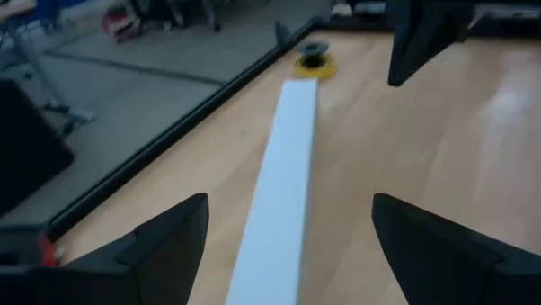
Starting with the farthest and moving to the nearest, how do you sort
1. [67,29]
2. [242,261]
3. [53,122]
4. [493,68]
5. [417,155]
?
1. [67,29]
2. [53,122]
3. [493,68]
4. [417,155]
5. [242,261]

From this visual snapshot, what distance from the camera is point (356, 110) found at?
41.5 centimetres

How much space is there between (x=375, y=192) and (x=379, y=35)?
1.295 feet

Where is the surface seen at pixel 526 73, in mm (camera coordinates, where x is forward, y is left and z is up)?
(407, -358, 110)

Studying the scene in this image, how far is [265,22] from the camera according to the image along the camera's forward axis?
2.659 meters

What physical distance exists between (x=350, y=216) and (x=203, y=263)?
0.493 feet

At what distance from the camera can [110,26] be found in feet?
9.534

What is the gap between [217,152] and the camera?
399mm

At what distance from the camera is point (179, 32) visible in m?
2.898

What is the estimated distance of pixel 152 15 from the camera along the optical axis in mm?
2951

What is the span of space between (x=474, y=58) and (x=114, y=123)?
1.889 meters

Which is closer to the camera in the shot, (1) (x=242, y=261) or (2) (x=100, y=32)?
(1) (x=242, y=261)

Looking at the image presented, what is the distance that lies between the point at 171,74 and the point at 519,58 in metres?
2.145

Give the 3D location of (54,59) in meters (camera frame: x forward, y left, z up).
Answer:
(2.918, 2.192, 0.938)

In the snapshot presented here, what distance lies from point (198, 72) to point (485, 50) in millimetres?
1937

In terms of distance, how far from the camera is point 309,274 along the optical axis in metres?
0.252

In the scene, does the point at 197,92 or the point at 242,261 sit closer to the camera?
the point at 242,261

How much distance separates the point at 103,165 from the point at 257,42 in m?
1.478

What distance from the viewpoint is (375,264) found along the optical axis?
24.8 centimetres

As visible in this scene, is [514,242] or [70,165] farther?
[70,165]

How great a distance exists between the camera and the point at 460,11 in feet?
0.829

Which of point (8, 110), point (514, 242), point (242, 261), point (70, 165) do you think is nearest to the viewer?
point (242, 261)

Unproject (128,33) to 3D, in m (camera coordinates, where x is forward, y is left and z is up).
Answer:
(2.996, 1.464, 1.225)
